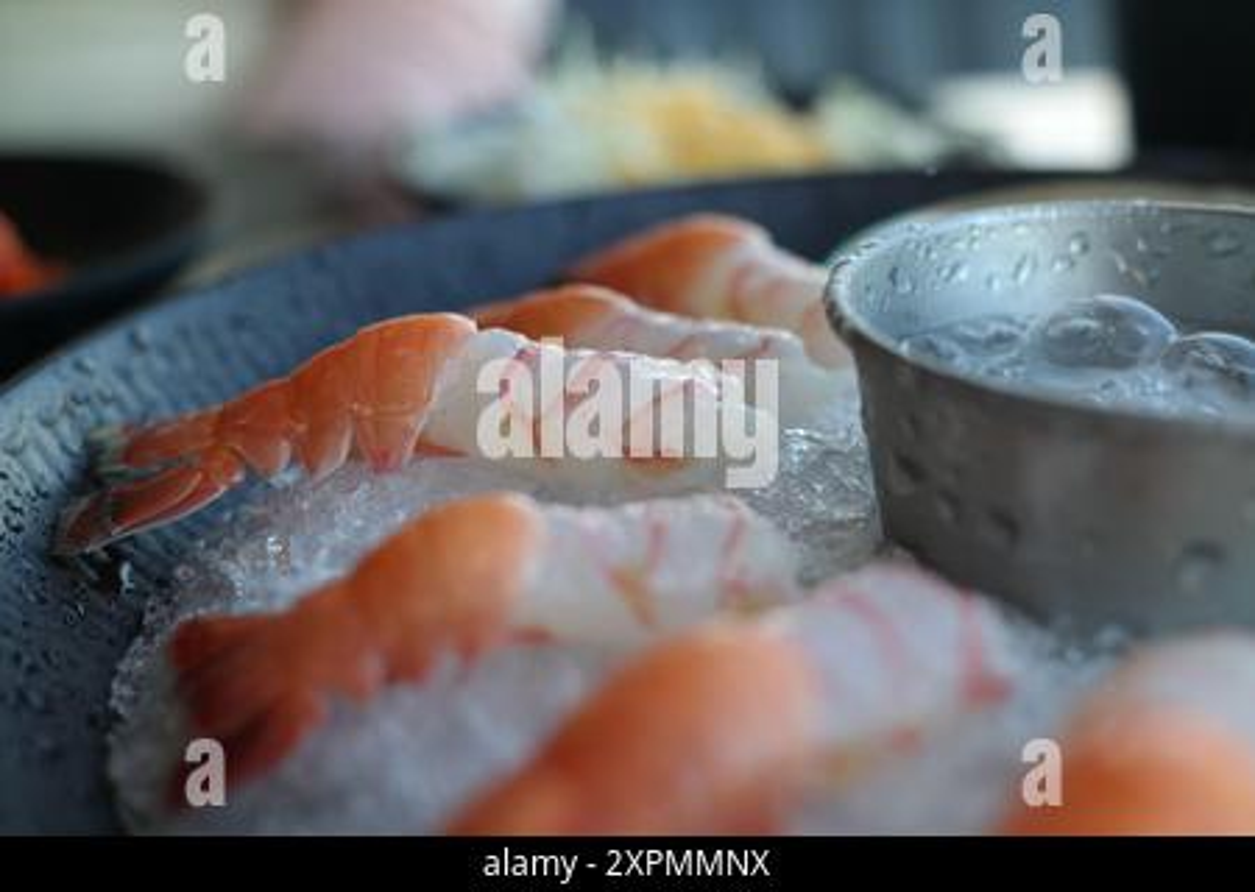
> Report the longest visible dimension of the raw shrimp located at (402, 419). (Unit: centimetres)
9.1 cm
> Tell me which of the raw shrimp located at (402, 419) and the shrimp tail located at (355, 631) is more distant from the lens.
The raw shrimp
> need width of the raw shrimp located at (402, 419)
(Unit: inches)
0.8 in
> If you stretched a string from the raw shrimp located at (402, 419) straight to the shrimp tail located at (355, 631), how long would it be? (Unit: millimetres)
60 mm
